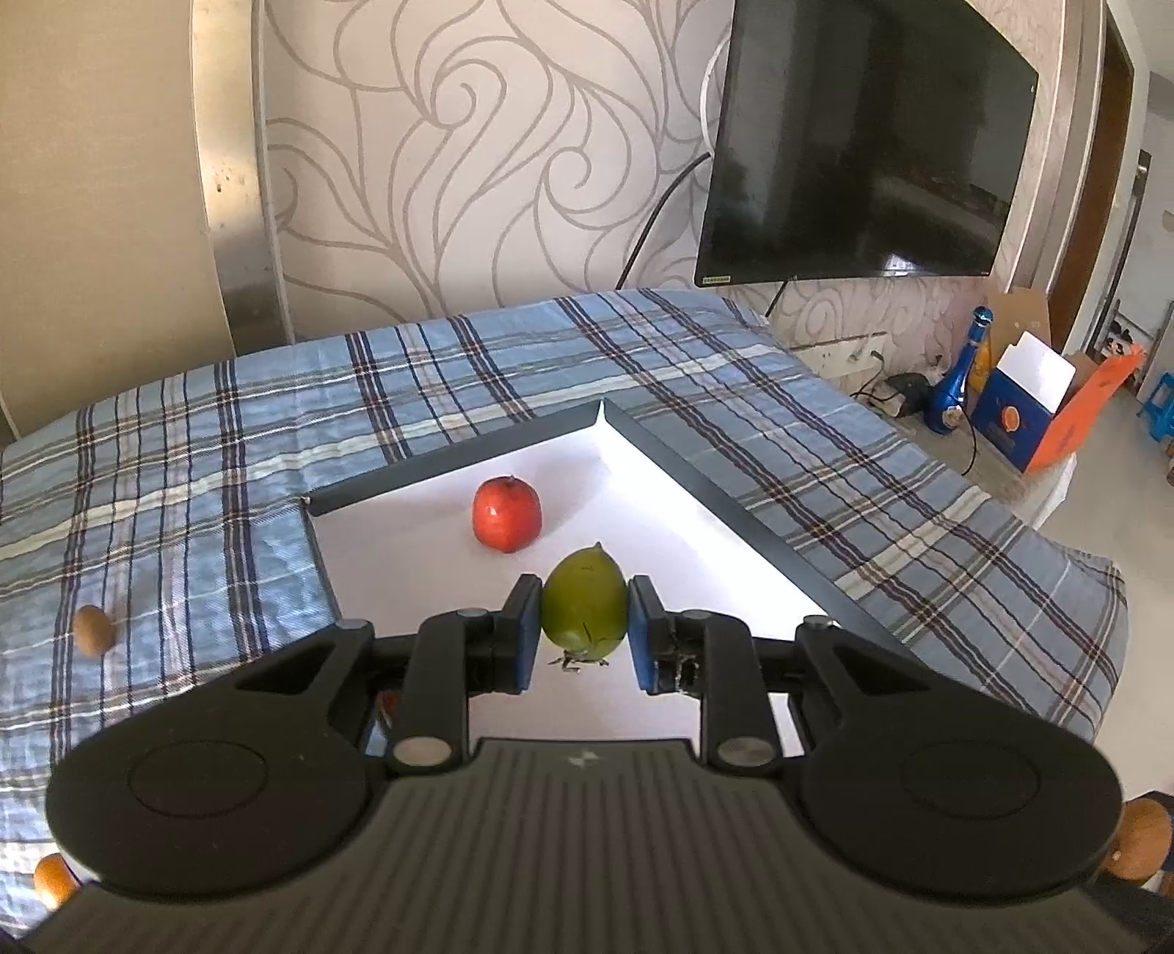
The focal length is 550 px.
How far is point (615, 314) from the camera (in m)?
0.469
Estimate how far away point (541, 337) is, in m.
0.434
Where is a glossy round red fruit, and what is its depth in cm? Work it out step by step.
Position in the image: (507, 512)
Endpoints: (507, 475), (507, 553)
Span in the image = 553 - 475 = 78 px
True span ≈ 3.6 cm
Distance from the camera = focal length × true span / span in the image = 550 × 3.6 / 78 = 25.4 cm
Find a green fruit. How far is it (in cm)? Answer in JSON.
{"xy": [584, 615], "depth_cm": 13.3}
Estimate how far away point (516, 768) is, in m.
0.058
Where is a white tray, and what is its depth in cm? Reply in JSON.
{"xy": [456, 463], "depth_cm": 27.0}
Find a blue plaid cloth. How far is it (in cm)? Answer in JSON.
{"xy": [221, 456], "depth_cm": 30.0}
